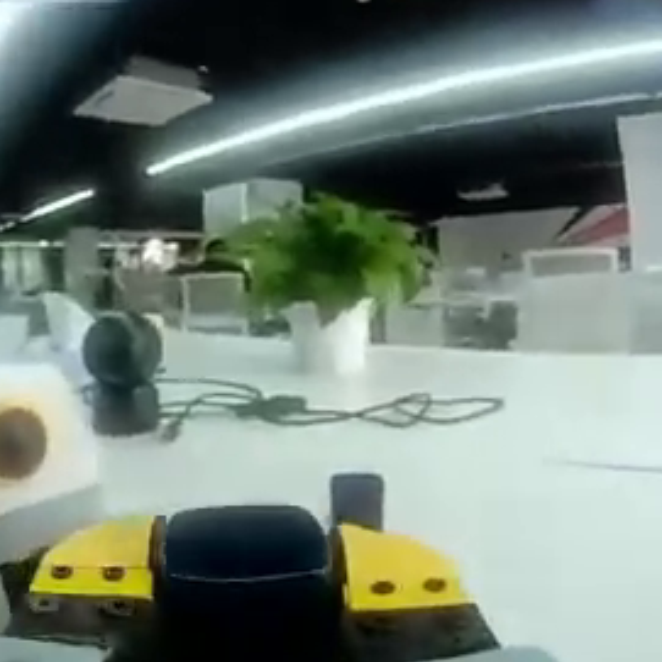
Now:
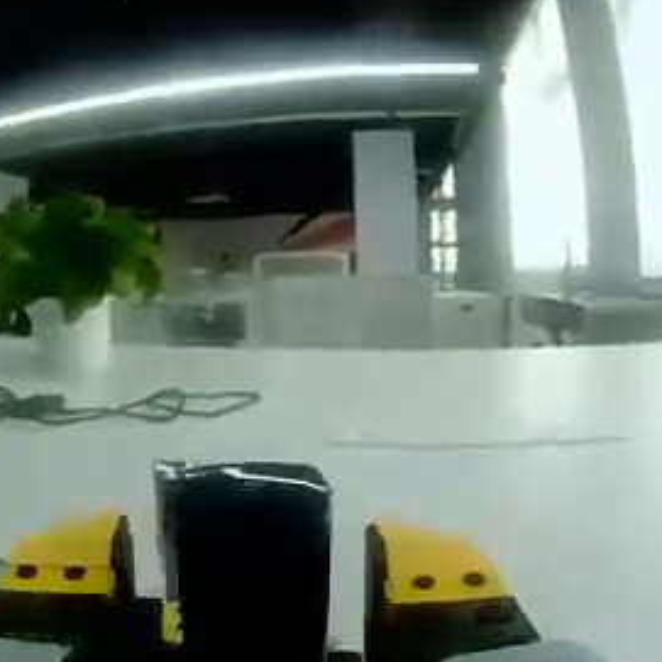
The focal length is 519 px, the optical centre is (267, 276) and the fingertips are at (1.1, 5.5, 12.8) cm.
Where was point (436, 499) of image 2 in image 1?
[637, 531]
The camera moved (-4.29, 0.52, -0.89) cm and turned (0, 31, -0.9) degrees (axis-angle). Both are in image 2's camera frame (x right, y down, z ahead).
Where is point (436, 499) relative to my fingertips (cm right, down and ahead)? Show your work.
In image 1: (637, 531)
Lens distortion: too large to triangulate
Depth by eye ≈ 32.9 cm
Right of the camera ≈ 11.9 cm
Down from the camera ≈ 15.8 cm
Offset = (right, down, depth) - fingertips = (11.9, 15.8, 32.9) - (1.1, 5.5, 12.8) = (10.8, 10.3, 20.1) cm
If I closed now, would that point be between the fingertips? no
